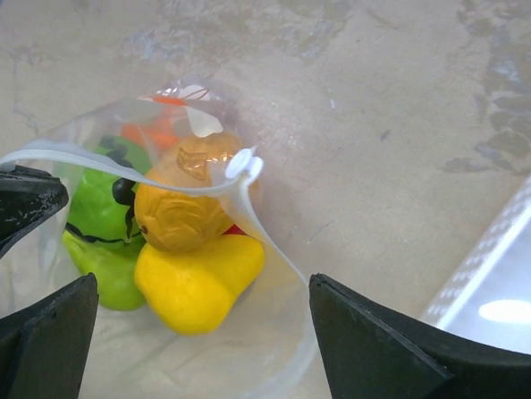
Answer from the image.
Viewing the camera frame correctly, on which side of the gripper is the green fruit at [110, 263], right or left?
left

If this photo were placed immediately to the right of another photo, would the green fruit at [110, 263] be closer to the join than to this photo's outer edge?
yes

